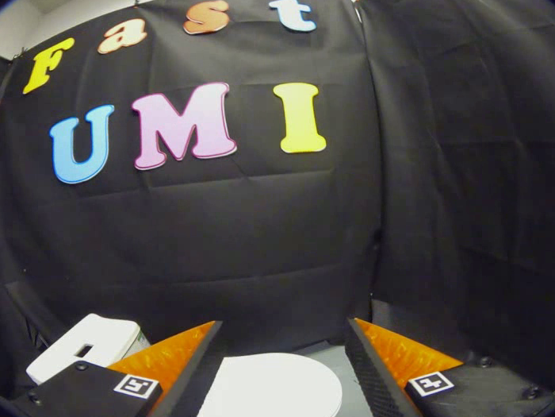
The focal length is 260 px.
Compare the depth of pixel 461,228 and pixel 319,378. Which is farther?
pixel 461,228

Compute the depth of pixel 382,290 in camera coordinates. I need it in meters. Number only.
1.042

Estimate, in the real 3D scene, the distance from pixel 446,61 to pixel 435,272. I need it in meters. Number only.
0.862

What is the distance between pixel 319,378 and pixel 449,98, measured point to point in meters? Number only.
1.013

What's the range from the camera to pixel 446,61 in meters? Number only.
0.606

